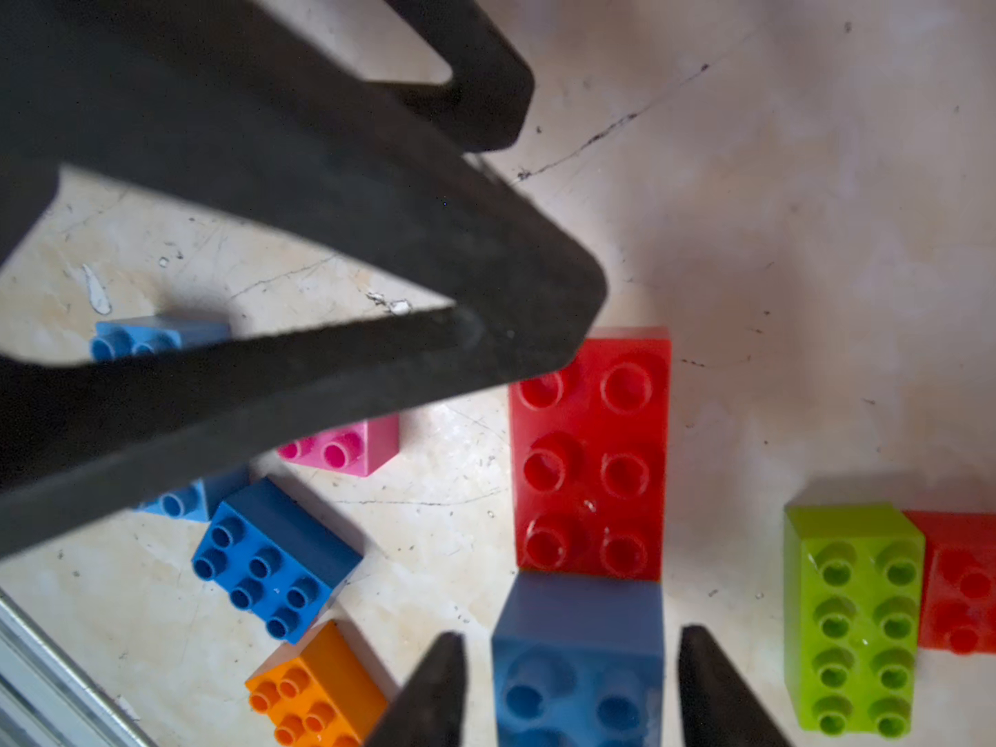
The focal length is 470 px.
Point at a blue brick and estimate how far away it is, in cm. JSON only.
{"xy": [578, 636], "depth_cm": 8.3}
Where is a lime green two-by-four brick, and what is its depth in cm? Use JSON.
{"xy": [854, 550], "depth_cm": 13.1}
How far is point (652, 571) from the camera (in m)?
0.10
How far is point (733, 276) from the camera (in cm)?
13.6
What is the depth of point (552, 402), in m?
0.09
